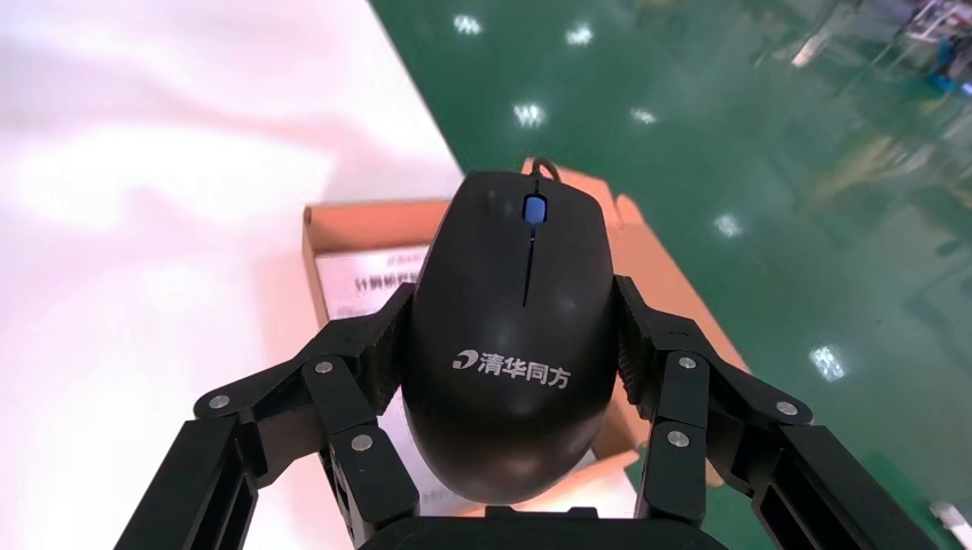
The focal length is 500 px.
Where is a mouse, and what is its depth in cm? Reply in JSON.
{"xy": [522, 334], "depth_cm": 12.6}
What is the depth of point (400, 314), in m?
0.141
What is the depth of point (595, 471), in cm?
33.6
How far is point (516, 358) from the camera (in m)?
0.124
